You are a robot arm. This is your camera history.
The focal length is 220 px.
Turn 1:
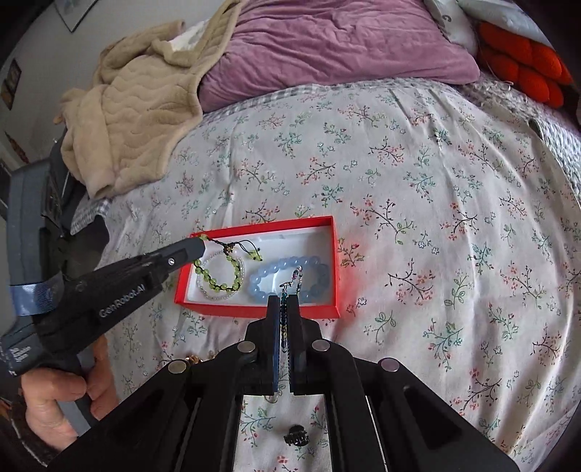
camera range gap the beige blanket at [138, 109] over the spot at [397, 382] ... 490 mm
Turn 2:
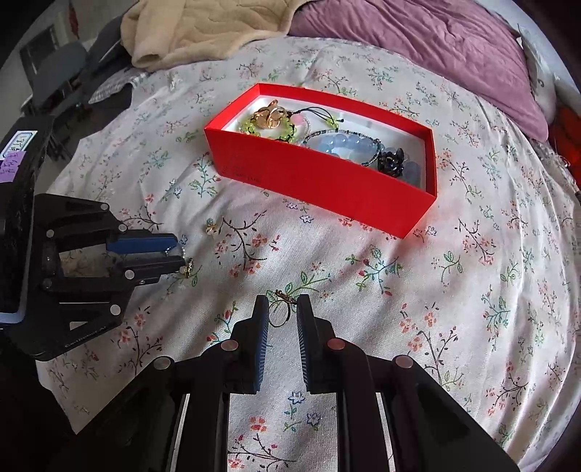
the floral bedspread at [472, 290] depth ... 132 mm
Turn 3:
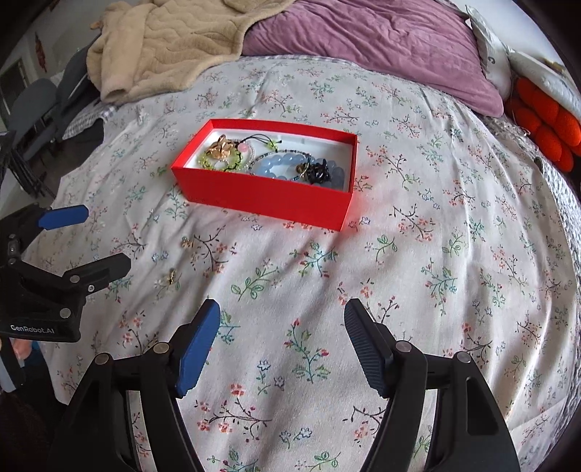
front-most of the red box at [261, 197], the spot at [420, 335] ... the spot at [420, 335]
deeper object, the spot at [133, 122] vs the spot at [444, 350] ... the spot at [133, 122]
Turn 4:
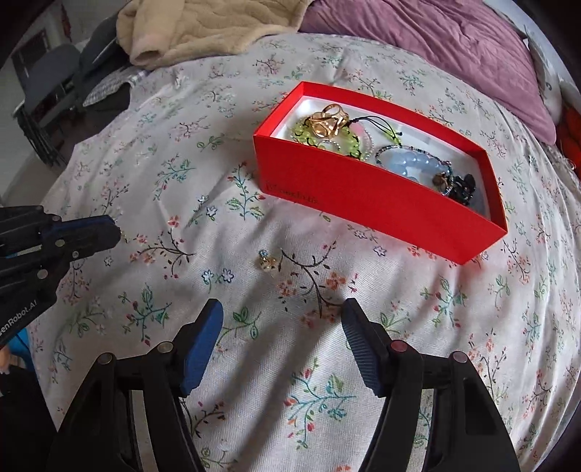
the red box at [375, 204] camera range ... 133 mm
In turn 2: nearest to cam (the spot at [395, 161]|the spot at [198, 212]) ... the spot at [395, 161]
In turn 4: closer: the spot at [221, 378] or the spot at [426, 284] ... the spot at [221, 378]
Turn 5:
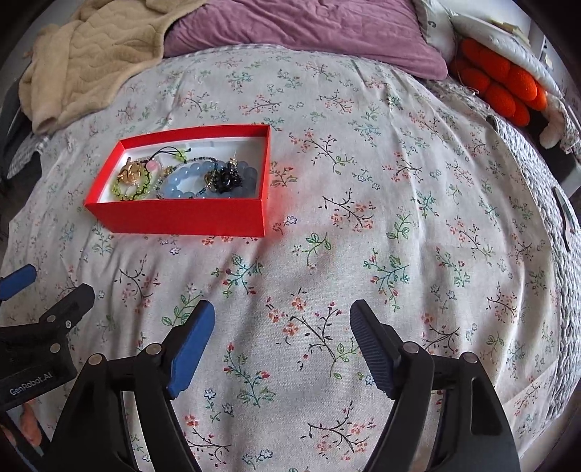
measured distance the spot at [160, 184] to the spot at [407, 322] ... 254 mm
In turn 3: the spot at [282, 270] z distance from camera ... 198 mm
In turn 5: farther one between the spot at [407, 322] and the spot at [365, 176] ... the spot at [365, 176]
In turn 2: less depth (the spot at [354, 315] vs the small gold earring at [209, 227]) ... the spot at [354, 315]
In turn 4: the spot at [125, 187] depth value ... 186 mm
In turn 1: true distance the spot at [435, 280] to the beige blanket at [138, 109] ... 911 mm
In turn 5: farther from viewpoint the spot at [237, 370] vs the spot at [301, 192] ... the spot at [301, 192]
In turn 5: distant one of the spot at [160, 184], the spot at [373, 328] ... the spot at [160, 184]
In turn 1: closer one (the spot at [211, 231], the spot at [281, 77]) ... the spot at [211, 231]
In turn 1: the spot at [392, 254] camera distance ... 232 mm
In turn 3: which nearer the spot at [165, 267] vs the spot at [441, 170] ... the spot at [165, 267]
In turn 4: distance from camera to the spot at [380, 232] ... 154 mm
